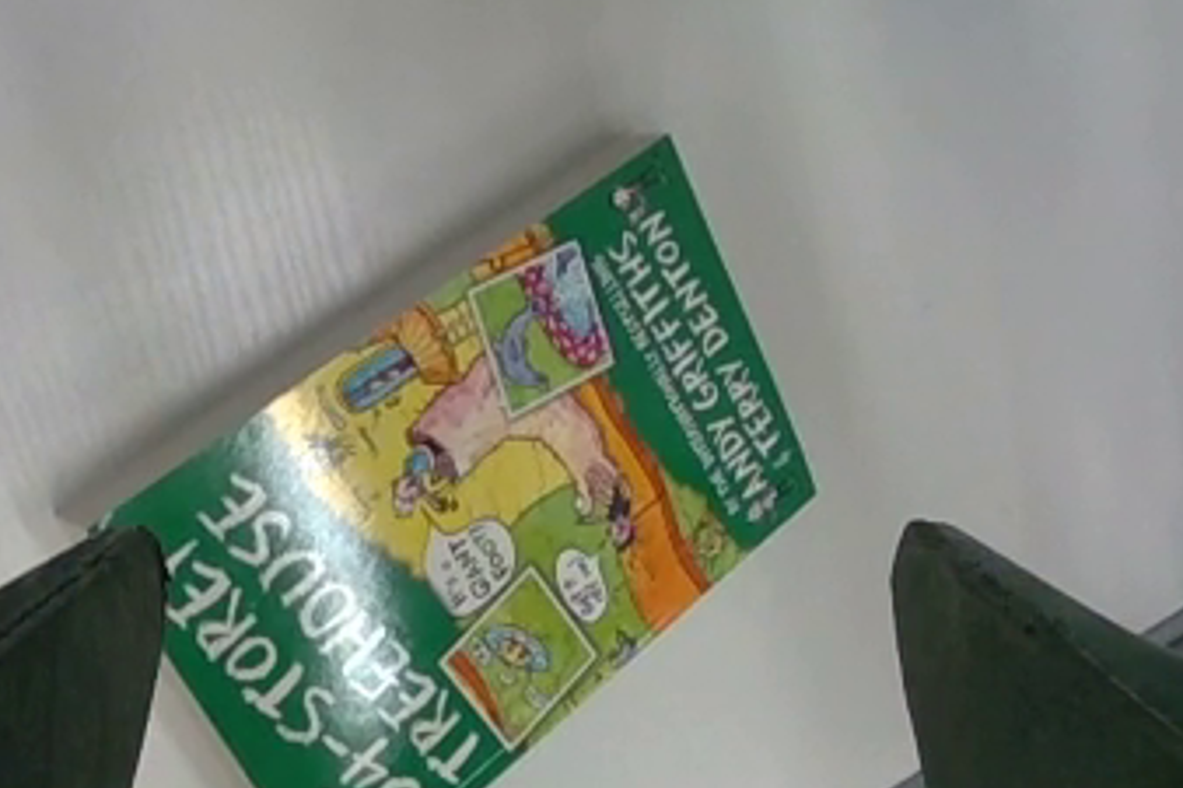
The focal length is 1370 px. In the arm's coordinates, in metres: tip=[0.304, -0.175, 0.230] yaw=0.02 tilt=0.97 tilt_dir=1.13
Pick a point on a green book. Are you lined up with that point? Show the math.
Green book: pixel (463, 523)
Spot straight below the gripper: (48, 438)
Offset right in the picture ~ 0.104 m
Offset up in the picture ~ -0.026 m
Picture right, in the arm's axes = (cos(yaw), sin(yaw)) = (cos(0.02), sin(0.02)) = (1.000, 0.020)
Picture up, in the arm's axes = (-sin(yaw), cos(yaw)) = (-0.020, 1.000)
Move = offset right * picture right + offset up * picture up = 0.104 * (1.000, 0.020) + (-0.026) * (-0.020, 1.000) = (0.105, -0.024) m
Goal = tip + move = (0.304, -0.175) + (0.105, -0.024) = (0.409, -0.199) m
Distance to move = sqrt(0.105**2 + (-0.024)**2) = 0.108 m
Lined up (within 0.02 m)? 0.108 >= 0.02, so no
